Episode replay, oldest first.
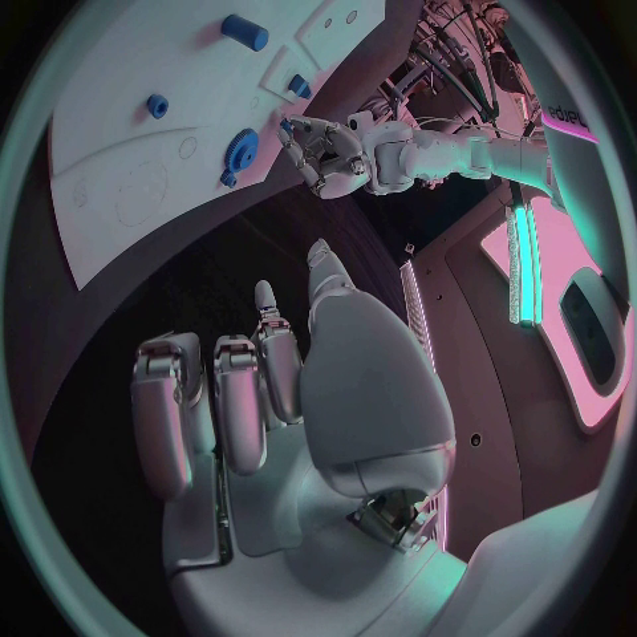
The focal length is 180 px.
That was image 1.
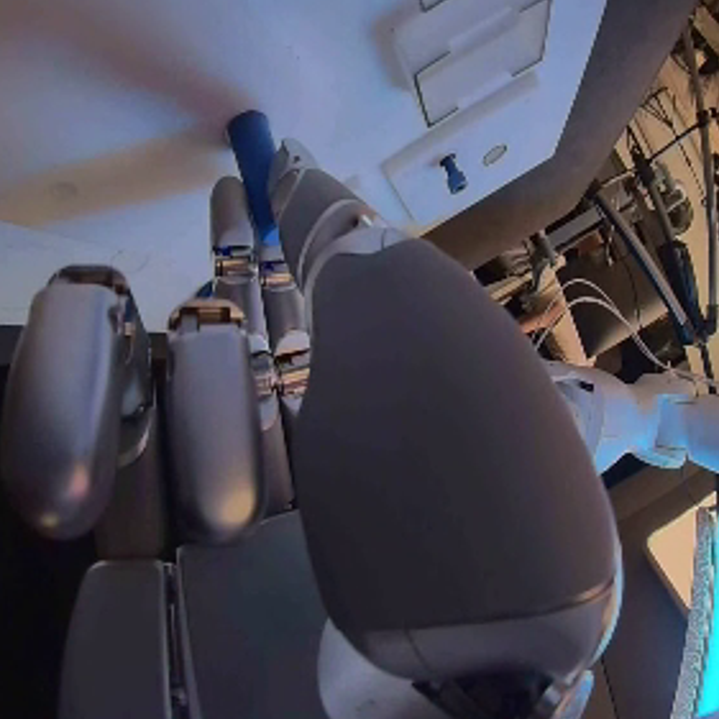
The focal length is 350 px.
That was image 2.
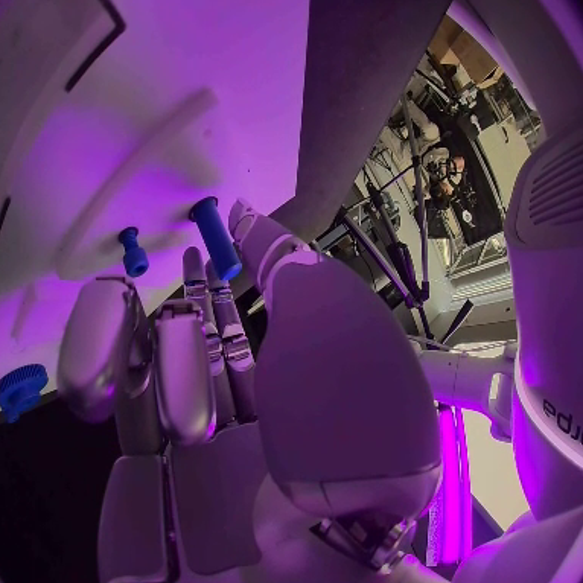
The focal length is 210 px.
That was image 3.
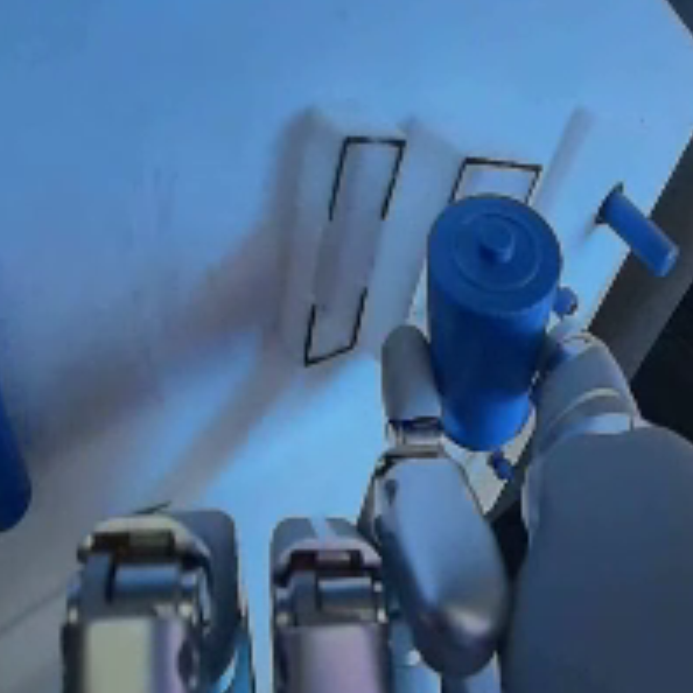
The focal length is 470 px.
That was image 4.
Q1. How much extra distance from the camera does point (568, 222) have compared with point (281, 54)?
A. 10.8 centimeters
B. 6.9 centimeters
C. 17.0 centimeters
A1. A

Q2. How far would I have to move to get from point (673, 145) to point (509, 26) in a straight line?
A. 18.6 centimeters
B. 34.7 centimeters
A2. A

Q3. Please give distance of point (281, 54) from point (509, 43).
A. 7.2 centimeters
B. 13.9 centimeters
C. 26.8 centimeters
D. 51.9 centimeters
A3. A

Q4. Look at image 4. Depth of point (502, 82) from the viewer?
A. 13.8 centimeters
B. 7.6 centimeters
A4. A

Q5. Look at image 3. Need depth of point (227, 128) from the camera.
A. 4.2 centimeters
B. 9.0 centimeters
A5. B

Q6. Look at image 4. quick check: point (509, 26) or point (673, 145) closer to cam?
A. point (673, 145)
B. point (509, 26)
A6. B

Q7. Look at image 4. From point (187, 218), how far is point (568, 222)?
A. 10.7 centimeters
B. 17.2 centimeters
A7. B

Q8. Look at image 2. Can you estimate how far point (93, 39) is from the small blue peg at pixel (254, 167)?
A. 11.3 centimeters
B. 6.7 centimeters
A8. B

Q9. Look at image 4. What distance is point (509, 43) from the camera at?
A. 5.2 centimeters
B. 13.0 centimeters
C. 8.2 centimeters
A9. B

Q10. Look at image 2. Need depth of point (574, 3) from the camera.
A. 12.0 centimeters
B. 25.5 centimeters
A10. A

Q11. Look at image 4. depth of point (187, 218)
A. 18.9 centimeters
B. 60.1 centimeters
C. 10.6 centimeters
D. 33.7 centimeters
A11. C

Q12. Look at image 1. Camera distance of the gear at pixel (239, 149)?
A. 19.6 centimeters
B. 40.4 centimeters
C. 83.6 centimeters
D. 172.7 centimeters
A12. A

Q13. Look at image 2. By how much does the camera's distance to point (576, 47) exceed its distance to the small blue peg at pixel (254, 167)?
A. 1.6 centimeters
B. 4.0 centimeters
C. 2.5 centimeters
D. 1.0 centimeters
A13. B

